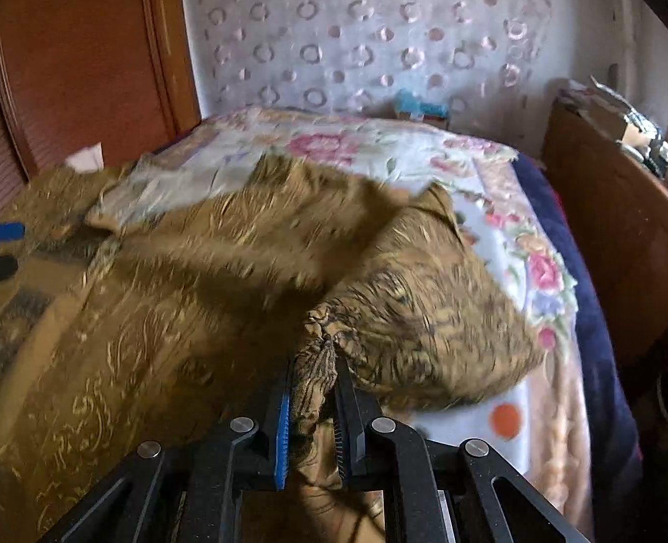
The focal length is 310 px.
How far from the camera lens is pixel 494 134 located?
5.473 ft

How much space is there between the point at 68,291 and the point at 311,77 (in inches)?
79.83

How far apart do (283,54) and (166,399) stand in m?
2.15

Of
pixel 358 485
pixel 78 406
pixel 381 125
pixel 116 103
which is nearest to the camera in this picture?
pixel 358 485

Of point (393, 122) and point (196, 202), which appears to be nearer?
point (196, 202)

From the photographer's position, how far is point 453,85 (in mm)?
1558

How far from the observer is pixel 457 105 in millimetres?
1625

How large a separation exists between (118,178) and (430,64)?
1894 millimetres

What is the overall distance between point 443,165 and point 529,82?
1268mm

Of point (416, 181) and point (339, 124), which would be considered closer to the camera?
point (416, 181)

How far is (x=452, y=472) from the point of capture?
6.0 centimetres

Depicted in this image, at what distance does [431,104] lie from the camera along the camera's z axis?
162.9 centimetres

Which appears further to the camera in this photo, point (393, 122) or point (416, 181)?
point (393, 122)

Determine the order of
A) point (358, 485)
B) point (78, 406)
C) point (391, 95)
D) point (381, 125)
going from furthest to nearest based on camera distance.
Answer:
point (391, 95)
point (381, 125)
point (78, 406)
point (358, 485)

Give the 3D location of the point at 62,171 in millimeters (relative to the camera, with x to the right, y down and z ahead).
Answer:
(-407, -163, 312)

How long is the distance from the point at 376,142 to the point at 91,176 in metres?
0.94

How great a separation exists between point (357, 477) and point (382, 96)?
6.815 feet

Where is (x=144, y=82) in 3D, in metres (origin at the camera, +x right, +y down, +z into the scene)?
(-0.758, -0.800, 0.916)

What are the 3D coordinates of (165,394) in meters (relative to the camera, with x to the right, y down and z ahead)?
(-0.084, 0.061, 0.129)

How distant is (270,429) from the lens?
0.07 metres

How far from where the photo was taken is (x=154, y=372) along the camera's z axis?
0.14m

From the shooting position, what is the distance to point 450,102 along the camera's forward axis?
5.359 ft

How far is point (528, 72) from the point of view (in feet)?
4.29
